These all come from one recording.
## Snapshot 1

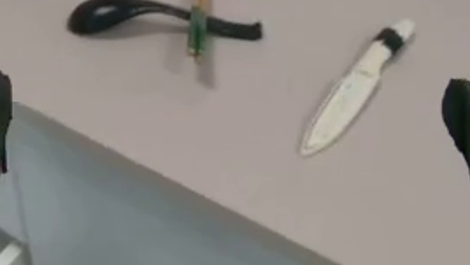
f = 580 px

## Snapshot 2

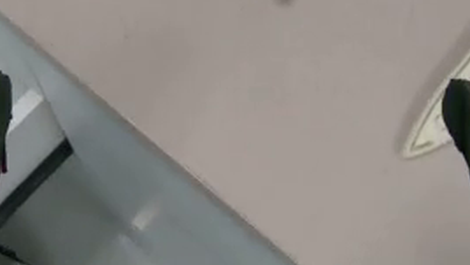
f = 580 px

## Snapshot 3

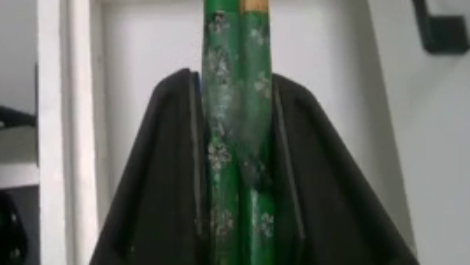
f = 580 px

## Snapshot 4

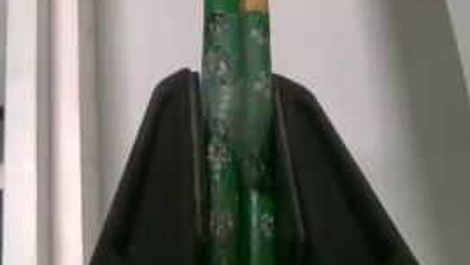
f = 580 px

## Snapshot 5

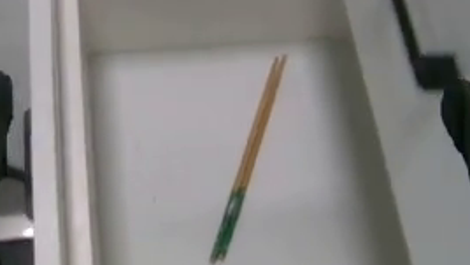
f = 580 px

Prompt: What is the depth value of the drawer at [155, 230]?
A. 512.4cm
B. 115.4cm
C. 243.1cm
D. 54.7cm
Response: D. 54.7cm

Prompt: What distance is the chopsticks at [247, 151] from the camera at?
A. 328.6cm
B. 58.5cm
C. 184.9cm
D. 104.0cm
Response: B. 58.5cm

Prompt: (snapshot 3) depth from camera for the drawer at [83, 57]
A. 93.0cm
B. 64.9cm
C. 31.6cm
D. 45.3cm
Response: D. 45.3cm

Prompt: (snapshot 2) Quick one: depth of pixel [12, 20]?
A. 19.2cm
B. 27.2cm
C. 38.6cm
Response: B. 27.2cm

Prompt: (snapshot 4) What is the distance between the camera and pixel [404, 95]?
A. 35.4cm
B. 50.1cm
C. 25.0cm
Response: B. 50.1cm

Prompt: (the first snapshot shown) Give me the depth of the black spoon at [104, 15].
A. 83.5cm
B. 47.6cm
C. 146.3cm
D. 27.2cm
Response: B. 47.6cm

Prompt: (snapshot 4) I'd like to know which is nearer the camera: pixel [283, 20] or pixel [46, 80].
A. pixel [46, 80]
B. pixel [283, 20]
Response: A. pixel [46, 80]

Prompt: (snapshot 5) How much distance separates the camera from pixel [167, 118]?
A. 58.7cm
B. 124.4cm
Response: A. 58.7cm

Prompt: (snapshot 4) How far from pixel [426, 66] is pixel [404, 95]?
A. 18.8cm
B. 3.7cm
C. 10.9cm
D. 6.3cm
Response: B. 3.7cm

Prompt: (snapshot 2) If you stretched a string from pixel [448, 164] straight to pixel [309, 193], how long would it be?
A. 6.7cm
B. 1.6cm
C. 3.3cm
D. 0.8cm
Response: A. 6.7cm

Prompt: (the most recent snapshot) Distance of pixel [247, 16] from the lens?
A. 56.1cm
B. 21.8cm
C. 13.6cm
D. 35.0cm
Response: A. 56.1cm

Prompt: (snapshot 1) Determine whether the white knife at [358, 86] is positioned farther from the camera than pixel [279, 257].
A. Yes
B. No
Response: A. Yes

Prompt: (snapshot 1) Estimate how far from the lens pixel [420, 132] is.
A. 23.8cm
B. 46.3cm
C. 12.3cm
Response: B. 46.3cm

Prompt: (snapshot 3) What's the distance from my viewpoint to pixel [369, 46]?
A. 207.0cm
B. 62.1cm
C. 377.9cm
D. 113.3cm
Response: B. 62.1cm

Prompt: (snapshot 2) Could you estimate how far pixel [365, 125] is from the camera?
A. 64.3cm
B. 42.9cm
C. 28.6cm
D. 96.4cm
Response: C. 28.6cm

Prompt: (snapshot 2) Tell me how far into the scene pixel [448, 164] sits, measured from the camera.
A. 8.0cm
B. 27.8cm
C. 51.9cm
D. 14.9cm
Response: B. 27.8cm

